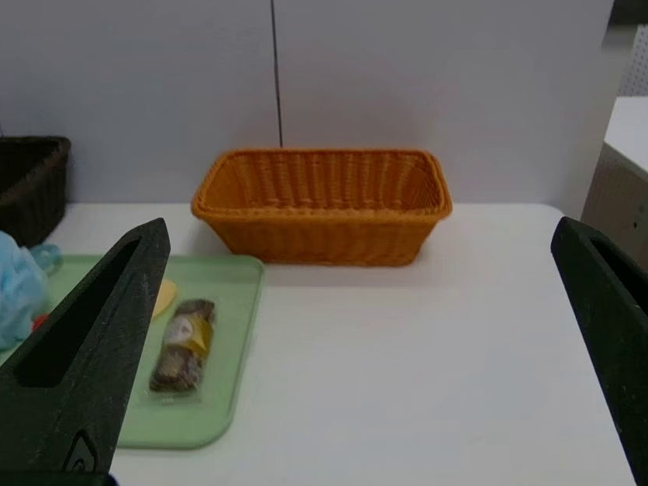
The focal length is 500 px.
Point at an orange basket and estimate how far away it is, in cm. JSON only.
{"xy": [351, 224], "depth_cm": 54.0}
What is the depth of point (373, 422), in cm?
41.9
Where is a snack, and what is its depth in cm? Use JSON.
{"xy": [178, 370], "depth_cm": 43.0}
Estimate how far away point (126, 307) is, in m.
0.093
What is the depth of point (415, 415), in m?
0.424
